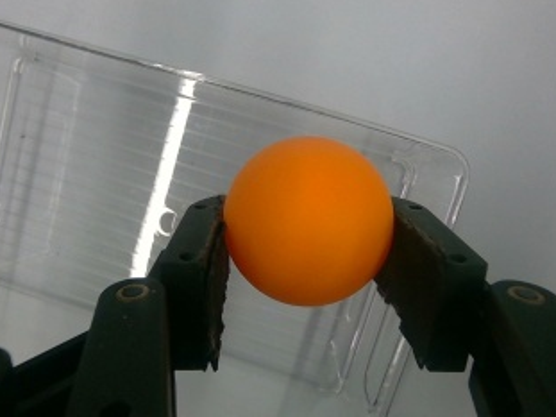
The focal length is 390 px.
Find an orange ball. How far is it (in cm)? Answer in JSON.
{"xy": [308, 199], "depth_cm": 7.3}
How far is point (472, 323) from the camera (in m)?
0.067
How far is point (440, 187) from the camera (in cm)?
22.7
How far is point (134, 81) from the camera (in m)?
0.238
